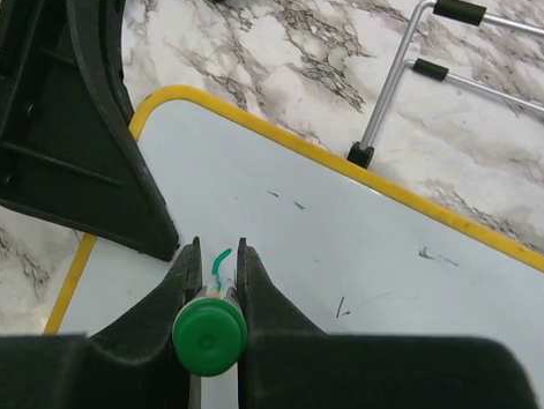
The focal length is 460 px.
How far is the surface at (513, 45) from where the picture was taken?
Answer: 0.390 m.
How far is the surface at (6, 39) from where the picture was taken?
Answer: 0.153 m.
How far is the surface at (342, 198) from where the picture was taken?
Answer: 0.186 m.
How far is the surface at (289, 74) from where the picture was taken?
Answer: 0.370 m.
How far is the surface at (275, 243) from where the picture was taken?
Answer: 0.189 m.
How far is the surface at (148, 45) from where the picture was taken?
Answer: 0.379 m.
